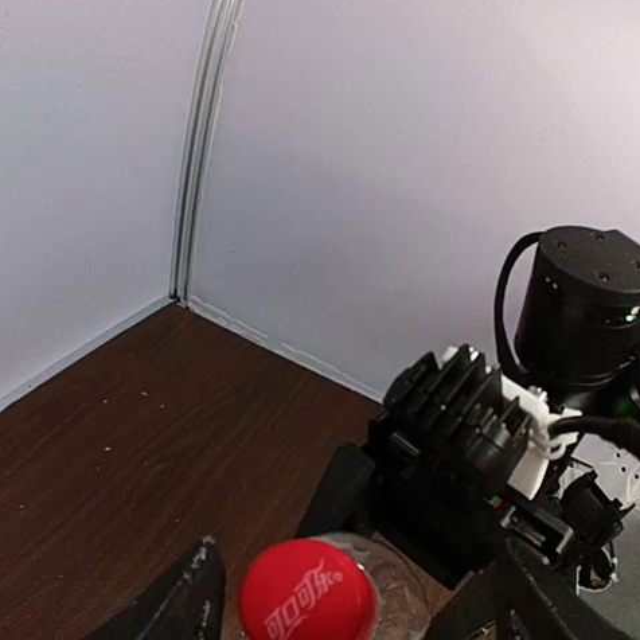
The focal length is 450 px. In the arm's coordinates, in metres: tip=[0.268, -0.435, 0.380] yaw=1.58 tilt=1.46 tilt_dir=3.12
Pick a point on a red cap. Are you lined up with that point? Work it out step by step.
Red cap: pixel (307, 589)
Where the gripper would land if lowered straight down: (359, 566)
Offset right in the image: about -0.012 m
Offset up in the image: about -0.008 m
Image right, in the arm's axes = (cos(yaw), sin(yaw)) = (cos(1.58), sin(1.58)) = (-0.009, 1.000)
Image up, in the arm's axes = (-sin(yaw), cos(yaw)) = (-1.000, -0.009)
Move = offset right * image right + offset up * image up = -0.012 * (-0.009, 1.000) + (-0.008) * (-1.000, -0.009) = (0.008, -0.012) m
Goal = tip + move = (0.268, -0.435) + (0.008, -0.012) = (0.276, -0.447) m
Length of the move = sqrt(0.008^2 + (-0.012)^2) = 0.014 m
Lined up (within 0.02 m)? 0.014 < 0.02, so yes
